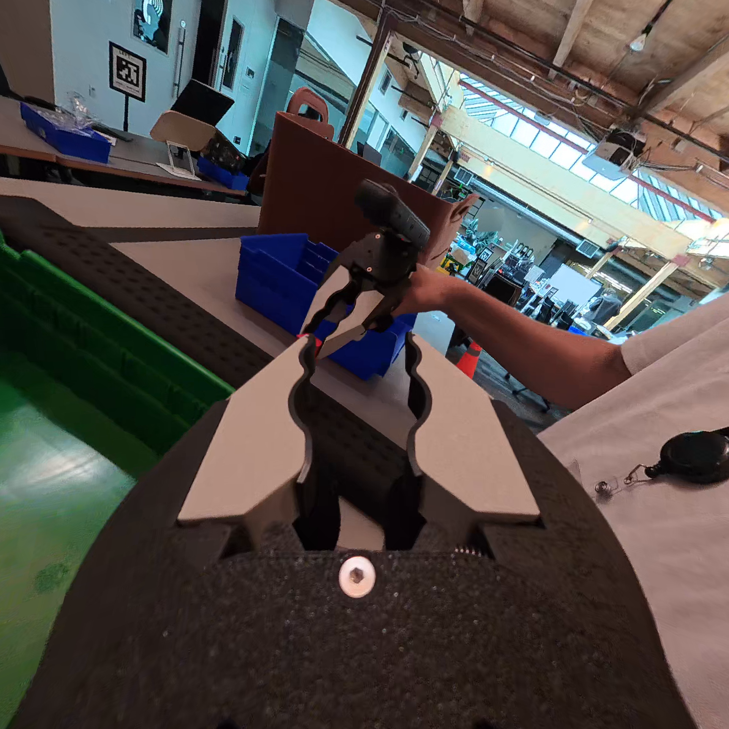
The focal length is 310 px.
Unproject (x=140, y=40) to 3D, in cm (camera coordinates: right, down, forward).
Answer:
(-274.6, -397.1, 375.3)

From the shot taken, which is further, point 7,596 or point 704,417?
point 704,417

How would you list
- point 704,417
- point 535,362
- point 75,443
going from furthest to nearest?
point 535,362 → point 75,443 → point 704,417

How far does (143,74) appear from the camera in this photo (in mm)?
2631

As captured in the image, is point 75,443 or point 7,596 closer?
point 7,596

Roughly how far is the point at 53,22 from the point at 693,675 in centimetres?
574.2

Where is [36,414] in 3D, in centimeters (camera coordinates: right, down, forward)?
(-26.0, 3.9, 24.3)

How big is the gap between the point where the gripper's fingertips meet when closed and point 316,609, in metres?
0.119

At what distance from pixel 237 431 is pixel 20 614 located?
20.8 cm

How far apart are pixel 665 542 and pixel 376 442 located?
0.248 meters

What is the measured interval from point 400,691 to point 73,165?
6.935 ft

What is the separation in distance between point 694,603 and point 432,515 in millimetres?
198

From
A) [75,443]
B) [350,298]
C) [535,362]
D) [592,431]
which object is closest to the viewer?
[75,443]

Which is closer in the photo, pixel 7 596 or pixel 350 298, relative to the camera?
pixel 7 596

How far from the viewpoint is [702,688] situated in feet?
0.469

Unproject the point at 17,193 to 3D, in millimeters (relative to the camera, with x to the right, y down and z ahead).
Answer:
(-523, -258, 461)

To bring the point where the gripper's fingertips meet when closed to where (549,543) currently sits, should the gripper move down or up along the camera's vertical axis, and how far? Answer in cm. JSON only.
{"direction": "down", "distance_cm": 4.8}

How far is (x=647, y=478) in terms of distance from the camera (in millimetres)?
218

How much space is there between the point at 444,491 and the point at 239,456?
4.9cm

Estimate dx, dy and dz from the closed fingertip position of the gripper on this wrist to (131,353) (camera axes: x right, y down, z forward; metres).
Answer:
(-0.178, 0.006, 0.082)

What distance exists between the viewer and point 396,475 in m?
0.336

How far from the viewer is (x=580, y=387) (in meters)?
0.382

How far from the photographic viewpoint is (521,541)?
5.9 cm

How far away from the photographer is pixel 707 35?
2681 mm

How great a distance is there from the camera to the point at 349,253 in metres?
0.355

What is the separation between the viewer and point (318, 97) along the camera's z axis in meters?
0.712

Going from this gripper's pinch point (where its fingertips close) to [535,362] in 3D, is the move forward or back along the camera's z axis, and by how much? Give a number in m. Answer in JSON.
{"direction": "forward", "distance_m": 0.249}
